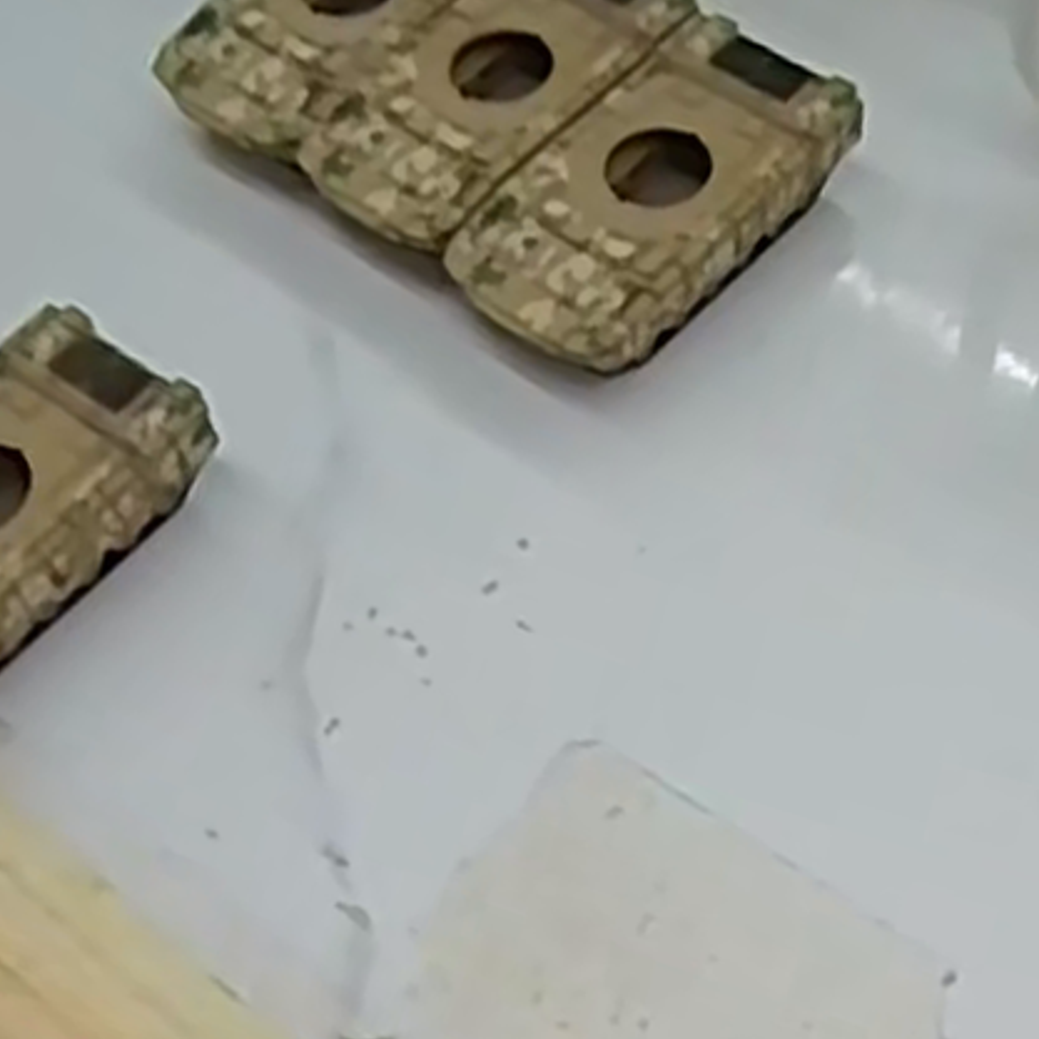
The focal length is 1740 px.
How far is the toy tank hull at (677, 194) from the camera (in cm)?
40.2
